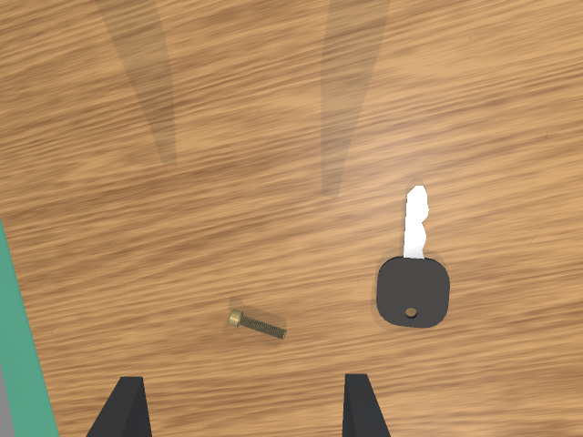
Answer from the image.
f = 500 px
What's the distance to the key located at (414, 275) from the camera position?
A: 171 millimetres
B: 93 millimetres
A
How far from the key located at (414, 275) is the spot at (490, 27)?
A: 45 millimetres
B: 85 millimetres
B
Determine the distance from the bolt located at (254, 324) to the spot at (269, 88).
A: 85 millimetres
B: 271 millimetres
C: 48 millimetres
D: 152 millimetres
A
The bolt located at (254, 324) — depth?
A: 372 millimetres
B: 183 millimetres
B
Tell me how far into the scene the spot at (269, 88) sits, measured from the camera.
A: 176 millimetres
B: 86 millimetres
A
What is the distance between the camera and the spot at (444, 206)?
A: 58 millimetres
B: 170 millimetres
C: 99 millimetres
B
